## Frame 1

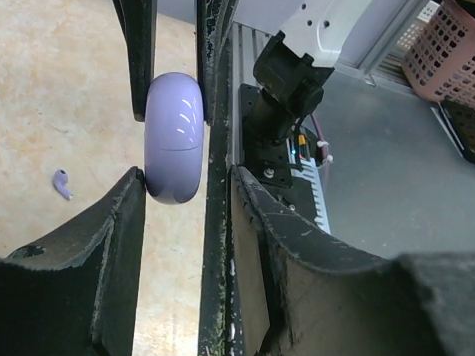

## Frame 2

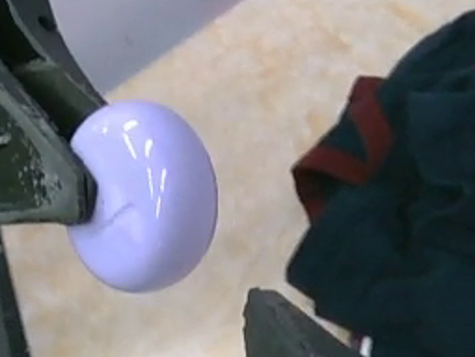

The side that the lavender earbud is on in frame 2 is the left.
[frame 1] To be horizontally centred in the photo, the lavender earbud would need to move right.
